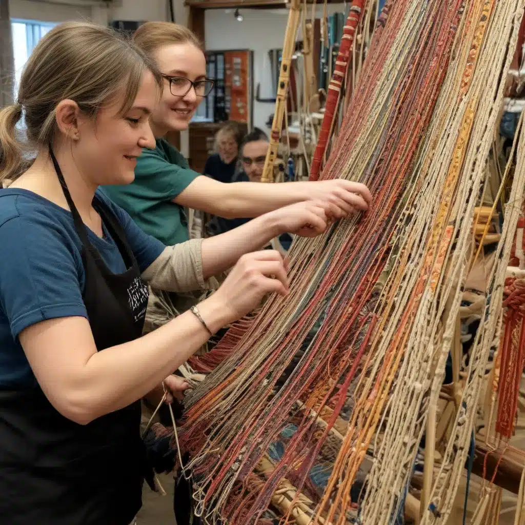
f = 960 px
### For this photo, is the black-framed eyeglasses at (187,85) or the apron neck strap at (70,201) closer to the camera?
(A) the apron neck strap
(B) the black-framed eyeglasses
A

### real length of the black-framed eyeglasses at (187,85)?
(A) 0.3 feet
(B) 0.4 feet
B

